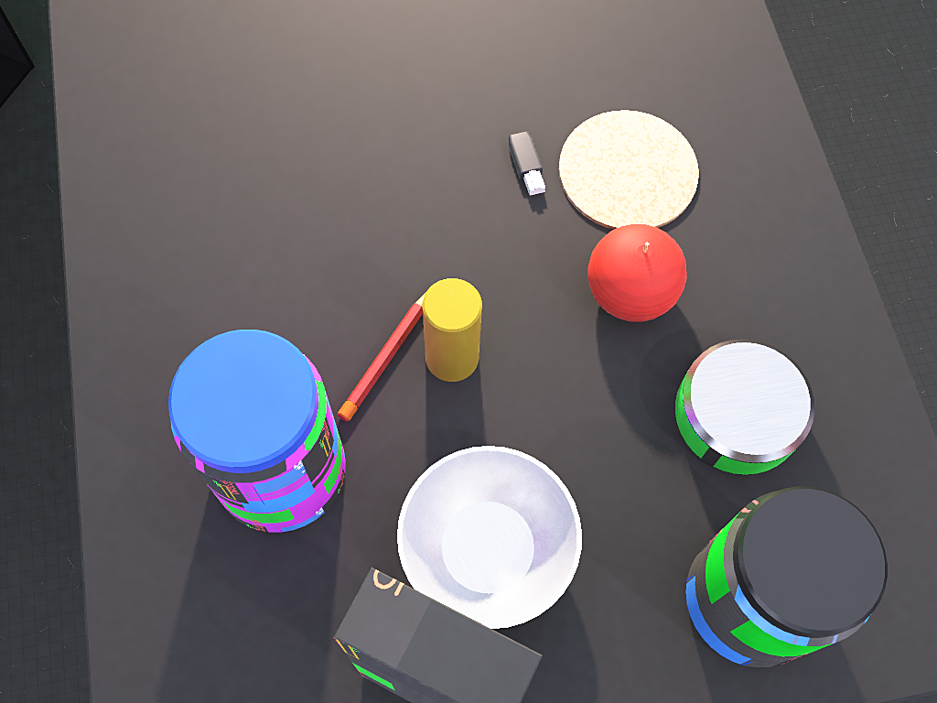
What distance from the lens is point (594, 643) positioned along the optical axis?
2.122 feet

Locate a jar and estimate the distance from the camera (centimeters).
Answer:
[258, 429], 55.1 centimeters

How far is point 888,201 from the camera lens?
1.512 metres

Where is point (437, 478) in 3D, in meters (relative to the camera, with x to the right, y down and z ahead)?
(-0.019, 0.079, 0.657)

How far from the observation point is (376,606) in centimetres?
48.5

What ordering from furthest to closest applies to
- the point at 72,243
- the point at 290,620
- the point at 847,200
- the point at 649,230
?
the point at 847,200, the point at 72,243, the point at 649,230, the point at 290,620

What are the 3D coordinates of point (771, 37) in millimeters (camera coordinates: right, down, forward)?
(240, -249, 831)

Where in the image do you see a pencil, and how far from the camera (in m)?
(382, 361), 0.708 m

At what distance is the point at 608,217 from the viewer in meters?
0.760

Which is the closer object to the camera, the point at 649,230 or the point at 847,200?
the point at 649,230

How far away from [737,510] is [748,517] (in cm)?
13.0

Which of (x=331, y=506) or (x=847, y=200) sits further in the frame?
(x=847, y=200)

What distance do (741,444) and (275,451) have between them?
29.6 centimetres

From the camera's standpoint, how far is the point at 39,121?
154.3cm

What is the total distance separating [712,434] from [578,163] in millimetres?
235

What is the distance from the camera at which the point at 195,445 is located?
0.547 metres

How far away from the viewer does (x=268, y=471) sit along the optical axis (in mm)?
560

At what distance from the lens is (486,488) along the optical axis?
67.4cm

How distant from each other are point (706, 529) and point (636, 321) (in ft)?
0.476
